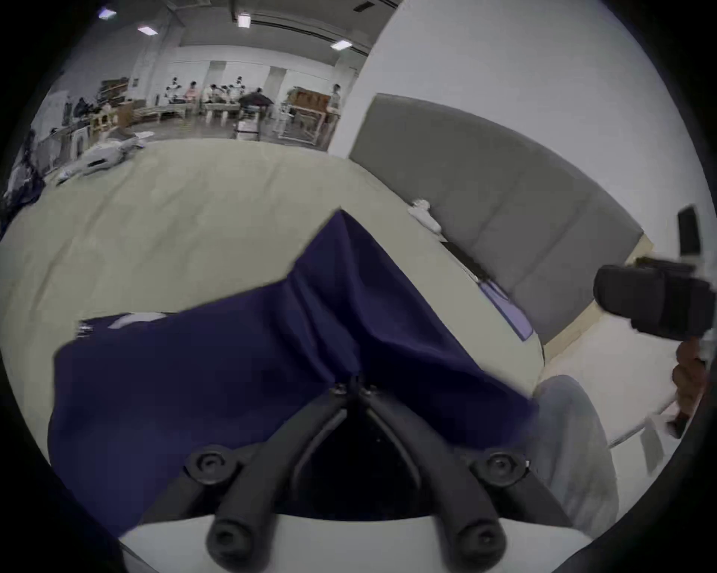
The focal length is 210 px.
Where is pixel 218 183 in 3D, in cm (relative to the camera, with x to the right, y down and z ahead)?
(-27.3, -20.3, 32.2)

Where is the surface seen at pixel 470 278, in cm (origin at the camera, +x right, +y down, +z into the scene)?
(24.3, -2.0, 42.2)

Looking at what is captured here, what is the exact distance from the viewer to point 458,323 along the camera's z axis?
0.946 ft

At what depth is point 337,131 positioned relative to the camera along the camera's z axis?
1.143m

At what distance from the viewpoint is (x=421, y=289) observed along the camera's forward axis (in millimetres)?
314

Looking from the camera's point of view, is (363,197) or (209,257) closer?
(209,257)

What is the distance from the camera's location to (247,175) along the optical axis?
1.265 ft

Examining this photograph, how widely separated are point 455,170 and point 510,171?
0.529 feet

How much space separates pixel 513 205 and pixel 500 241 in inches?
3.67

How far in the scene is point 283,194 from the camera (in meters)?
0.373

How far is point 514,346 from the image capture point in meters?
0.304

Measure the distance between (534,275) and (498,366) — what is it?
0.256m

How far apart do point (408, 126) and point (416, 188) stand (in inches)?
9.91

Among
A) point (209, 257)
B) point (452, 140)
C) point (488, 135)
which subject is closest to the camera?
point (209, 257)

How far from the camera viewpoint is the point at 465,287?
38.2cm

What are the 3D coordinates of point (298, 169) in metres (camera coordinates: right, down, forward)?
(-0.168, -0.332, 0.520)

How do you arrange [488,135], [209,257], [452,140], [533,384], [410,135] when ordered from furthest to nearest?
[410,135] → [452,140] → [488,135] → [533,384] → [209,257]

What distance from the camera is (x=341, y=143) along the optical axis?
1.092 m

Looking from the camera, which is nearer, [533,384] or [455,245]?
[533,384]

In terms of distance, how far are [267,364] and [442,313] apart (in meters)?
0.243

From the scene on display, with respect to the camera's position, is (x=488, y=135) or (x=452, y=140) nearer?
(x=488, y=135)

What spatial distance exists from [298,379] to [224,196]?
333 millimetres

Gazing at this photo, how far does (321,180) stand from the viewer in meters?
0.507
